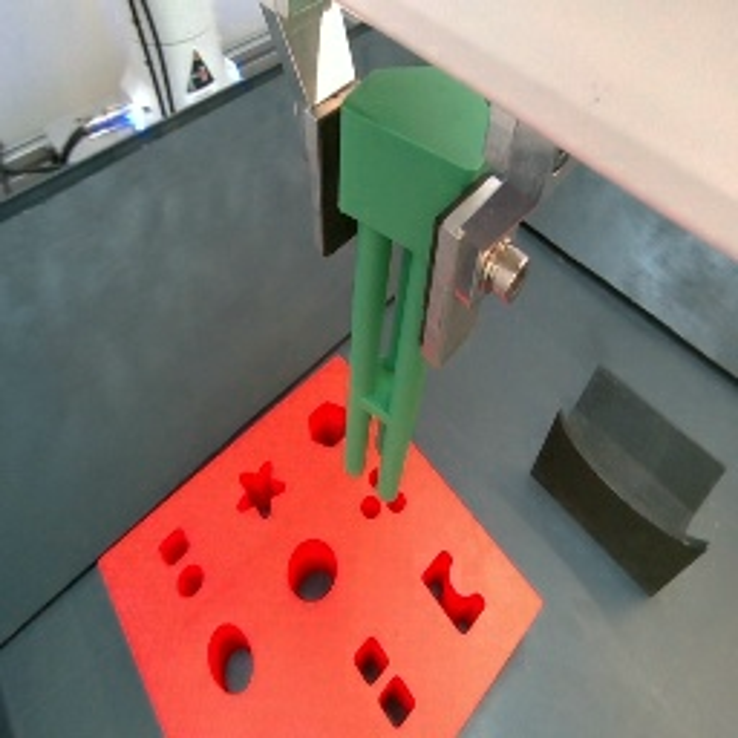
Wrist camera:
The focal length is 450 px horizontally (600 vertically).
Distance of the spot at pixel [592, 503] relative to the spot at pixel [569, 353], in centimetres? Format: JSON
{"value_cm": 15.7}
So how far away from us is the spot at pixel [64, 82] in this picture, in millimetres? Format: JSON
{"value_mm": 776}
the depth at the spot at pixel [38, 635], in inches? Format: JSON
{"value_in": 13.9}
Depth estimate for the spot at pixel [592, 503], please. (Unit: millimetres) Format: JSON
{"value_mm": 375}
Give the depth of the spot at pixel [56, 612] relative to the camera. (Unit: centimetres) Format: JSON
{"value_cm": 36.1}
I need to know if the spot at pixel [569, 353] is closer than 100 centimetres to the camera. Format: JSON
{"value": true}
